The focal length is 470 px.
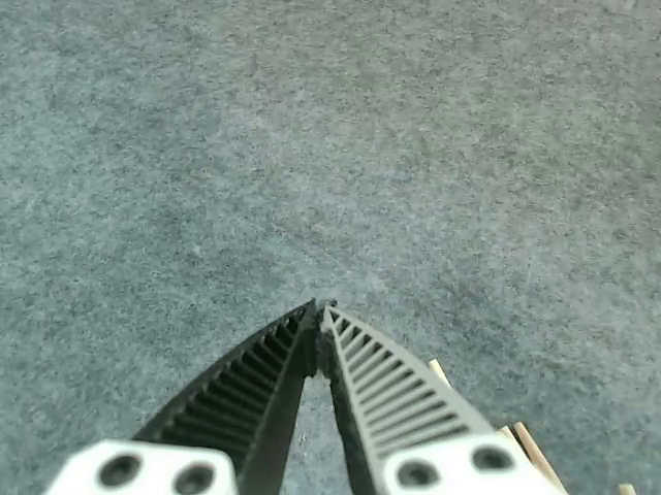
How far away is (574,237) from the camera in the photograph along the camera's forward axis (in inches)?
9.15

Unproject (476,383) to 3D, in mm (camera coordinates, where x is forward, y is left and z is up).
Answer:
(201, -63, -59)

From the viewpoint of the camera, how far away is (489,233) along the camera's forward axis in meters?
0.232

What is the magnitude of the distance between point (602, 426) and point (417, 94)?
0.191m

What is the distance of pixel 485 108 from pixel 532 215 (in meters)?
0.071

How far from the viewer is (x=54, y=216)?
0.756 feet

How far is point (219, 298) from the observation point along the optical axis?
0.214 meters

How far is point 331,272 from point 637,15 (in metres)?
0.279

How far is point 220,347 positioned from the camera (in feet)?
0.671

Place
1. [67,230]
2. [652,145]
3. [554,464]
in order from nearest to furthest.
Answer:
[554,464] → [67,230] → [652,145]

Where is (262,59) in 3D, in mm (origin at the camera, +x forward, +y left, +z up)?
(281, 40, 112)

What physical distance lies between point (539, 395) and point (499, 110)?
0.157 metres

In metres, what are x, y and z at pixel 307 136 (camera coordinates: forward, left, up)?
(0.256, 0.012, 0.060)

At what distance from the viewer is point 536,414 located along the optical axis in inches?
7.71

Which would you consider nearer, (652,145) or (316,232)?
(316,232)

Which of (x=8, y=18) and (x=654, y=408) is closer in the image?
(x=654, y=408)

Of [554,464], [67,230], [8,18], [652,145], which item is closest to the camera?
[554,464]

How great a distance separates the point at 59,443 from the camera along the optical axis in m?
0.186

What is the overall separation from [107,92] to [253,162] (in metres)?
0.098

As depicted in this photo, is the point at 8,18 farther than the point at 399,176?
Yes

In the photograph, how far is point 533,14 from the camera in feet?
1.000

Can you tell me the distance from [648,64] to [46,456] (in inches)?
14.97

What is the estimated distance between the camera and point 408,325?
21.0cm
